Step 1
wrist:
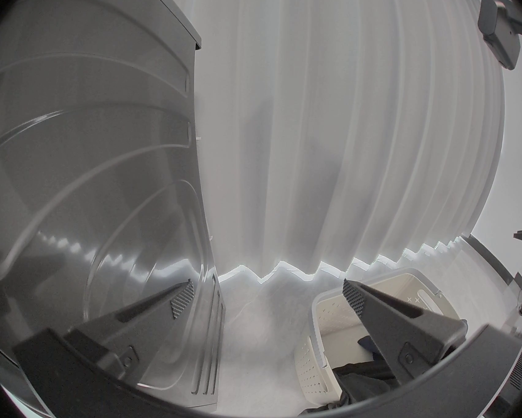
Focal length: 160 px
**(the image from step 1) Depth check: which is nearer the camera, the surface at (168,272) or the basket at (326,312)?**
The surface at (168,272).

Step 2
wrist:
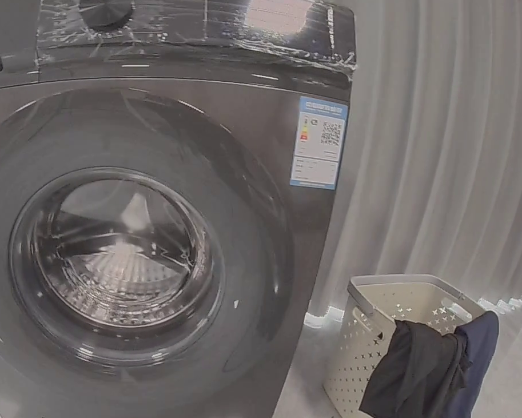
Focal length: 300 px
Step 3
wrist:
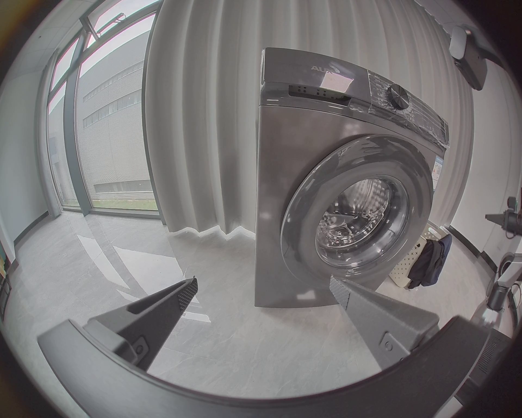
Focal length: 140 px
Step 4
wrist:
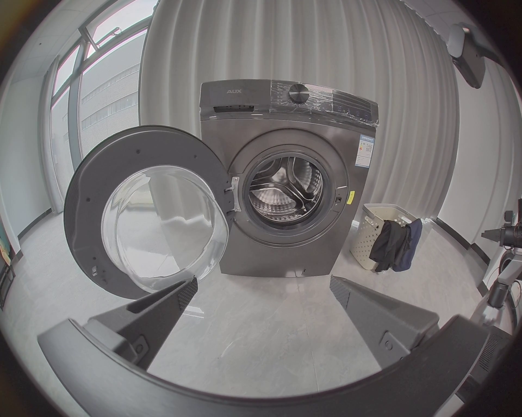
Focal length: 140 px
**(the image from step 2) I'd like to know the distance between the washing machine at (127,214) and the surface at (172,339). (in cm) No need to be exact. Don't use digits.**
Twenty-one centimetres.

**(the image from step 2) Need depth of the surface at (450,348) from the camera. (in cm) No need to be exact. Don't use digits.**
Fifty-nine centimetres.

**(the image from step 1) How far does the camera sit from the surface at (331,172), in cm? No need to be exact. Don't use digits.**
Forty-nine centimetres.

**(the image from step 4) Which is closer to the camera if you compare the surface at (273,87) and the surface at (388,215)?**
The surface at (273,87).

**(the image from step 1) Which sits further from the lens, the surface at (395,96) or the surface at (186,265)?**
The surface at (395,96).

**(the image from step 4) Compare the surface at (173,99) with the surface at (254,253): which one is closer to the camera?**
The surface at (254,253).

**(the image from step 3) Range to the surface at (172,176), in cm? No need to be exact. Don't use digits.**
Eighty-two centimetres.

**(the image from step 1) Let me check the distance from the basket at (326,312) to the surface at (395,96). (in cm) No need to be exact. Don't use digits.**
Sixty-nine centimetres.

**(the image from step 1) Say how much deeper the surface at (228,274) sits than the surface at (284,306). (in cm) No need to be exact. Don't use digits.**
Twelve centimetres.

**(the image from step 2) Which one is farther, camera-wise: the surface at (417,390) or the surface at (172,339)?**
The surface at (417,390).

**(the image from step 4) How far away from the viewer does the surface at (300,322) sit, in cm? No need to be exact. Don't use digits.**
Fifty centimetres.

